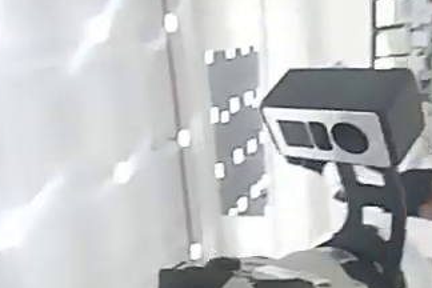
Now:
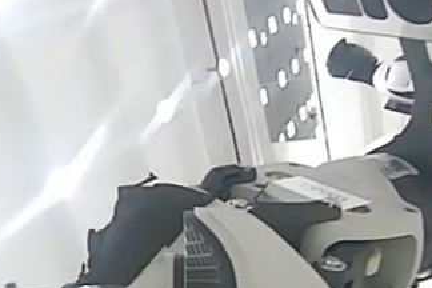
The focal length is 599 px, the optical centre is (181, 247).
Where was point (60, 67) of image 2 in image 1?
[24, 117]
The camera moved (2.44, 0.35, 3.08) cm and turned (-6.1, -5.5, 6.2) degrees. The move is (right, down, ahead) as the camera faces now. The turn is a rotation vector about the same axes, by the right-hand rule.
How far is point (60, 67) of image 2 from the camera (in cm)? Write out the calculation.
Same point in image 1: (24, 117)
Lens distortion: small
Corrected for the turn = (24, 117) rotated by (6.1, 5.5, -6.2) degrees = (64, 67)
Disparity in x = 64 - 60 = 4 px, too small to triangulate
Estimated depth ≈ 497.7 cm
